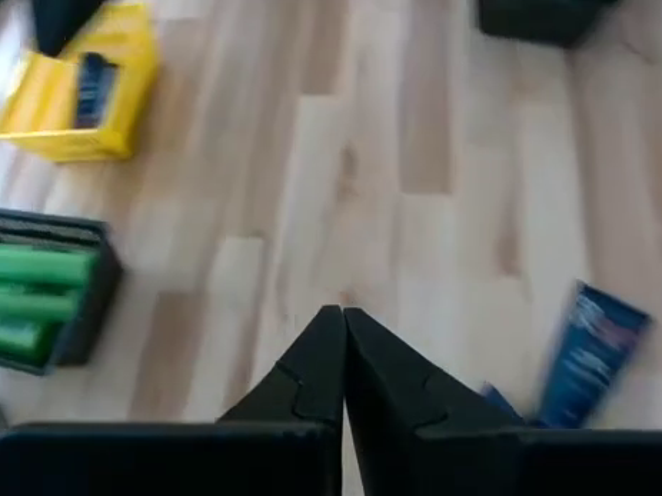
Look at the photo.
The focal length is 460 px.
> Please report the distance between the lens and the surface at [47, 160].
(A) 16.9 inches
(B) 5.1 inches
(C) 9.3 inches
(A)
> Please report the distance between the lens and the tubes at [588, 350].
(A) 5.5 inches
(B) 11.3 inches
(B)
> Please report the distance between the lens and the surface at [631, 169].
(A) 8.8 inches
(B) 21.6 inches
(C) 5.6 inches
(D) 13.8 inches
(D)
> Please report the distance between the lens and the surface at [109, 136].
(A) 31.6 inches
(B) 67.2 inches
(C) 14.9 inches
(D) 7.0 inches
(C)
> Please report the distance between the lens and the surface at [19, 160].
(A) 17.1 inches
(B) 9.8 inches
(A)
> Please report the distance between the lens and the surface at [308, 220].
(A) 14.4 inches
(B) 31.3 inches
(A)
